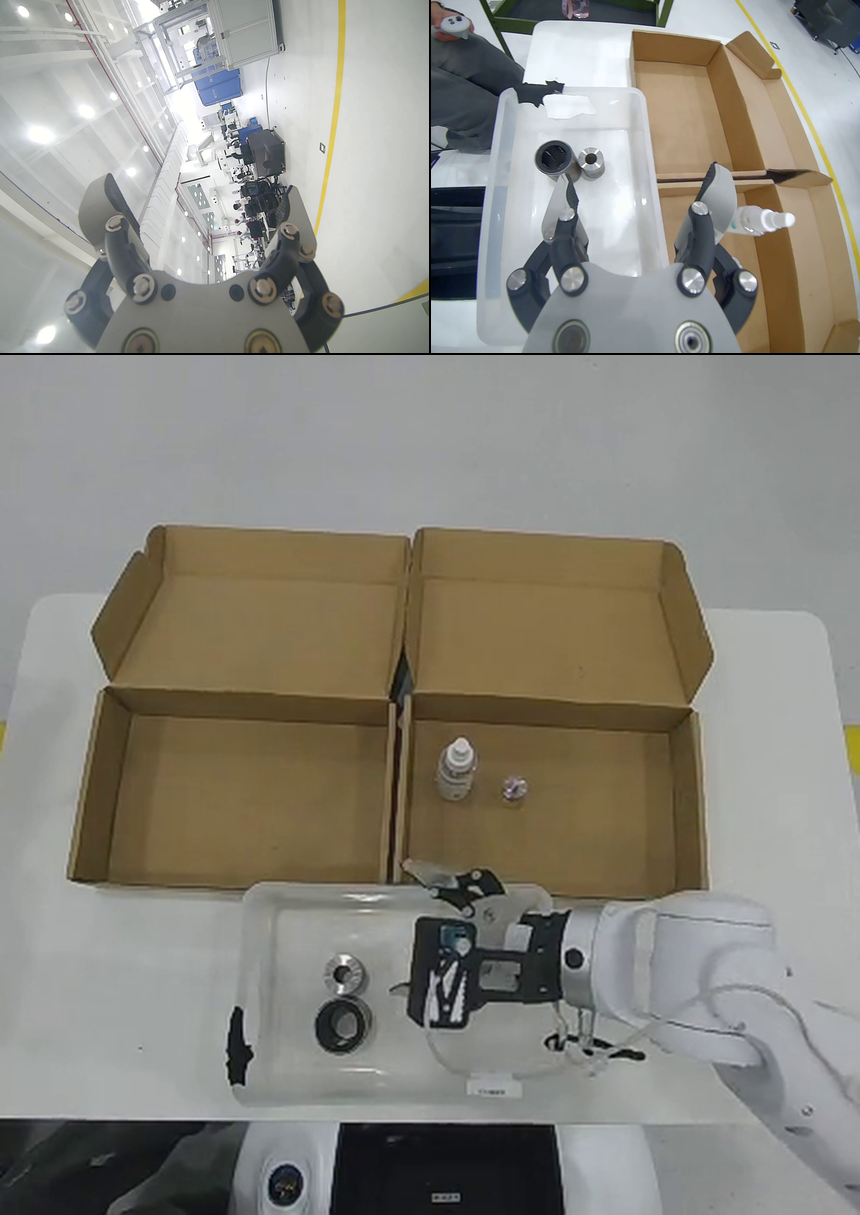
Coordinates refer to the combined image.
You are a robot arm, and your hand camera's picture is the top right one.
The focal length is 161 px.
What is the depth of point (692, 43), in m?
0.35
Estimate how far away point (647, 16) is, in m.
0.74
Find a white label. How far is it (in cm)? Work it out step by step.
Location: (568, 105)
Edge pixels: (544, 106), (593, 106)
Span in the image = 593 − 544 = 49 px
Actual span ≈ 7.3 cm
Depth = focal length × actual span / span in the image = 161 × 7.3 / 49 = 24.0 cm
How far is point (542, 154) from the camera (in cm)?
22.1
